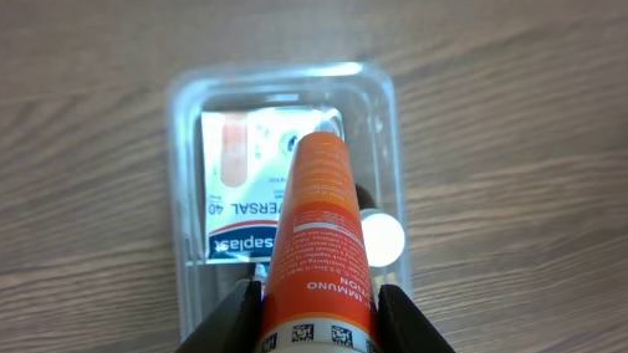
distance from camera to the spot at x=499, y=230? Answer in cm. around 36.0 centimetres
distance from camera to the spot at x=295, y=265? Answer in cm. around 9.1 centimetres
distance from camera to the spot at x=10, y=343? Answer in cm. around 30.9 centimetres
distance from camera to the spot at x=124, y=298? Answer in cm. around 31.9 centimetres
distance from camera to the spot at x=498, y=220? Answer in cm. around 35.9 centimetres
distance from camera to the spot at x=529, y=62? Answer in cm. around 35.7 centimetres
